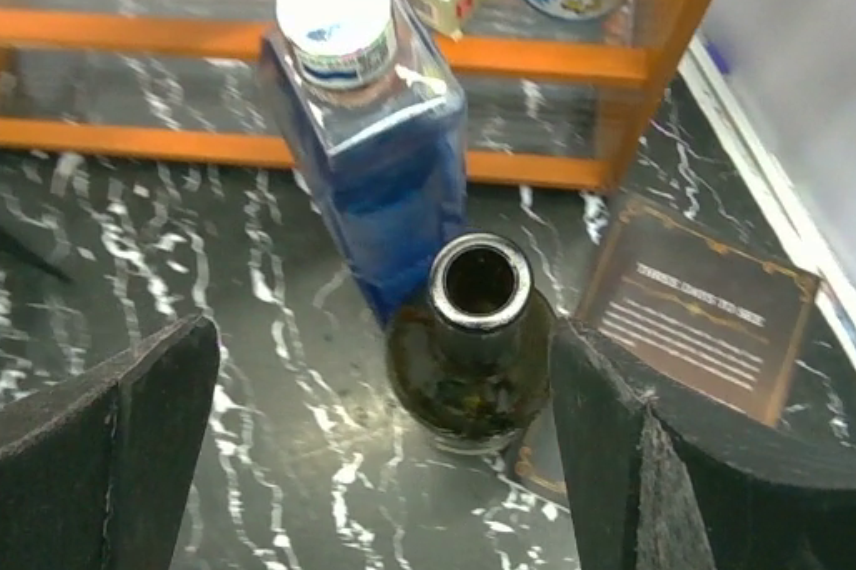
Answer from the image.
In the camera's view, should the gripper head left or right to get from the blue bottle @ column 363, row 92 to the dark book @ column 691, row 299?
A) left B) right
B) right
Suppose the dark book @ column 691, row 299 is pushed on its right side, camera view. Does it slide toward the blue bottle @ column 363, row 92?
A) yes B) no
A) yes
If you spun the picture half a turn, which of the dark book @ column 691, row 299 or the blue bottle @ column 363, row 92 would sit lower in the frame?
A) the dark book B) the blue bottle
B) the blue bottle
